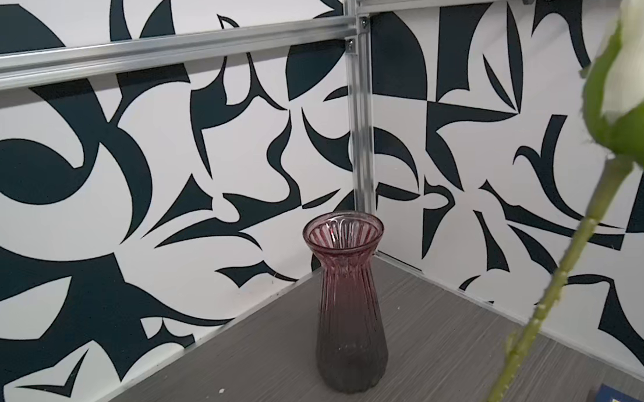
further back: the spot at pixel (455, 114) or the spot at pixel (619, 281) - The spot at pixel (455, 114)
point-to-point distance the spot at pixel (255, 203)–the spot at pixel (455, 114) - 36.9 cm
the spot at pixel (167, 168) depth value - 59.1 cm
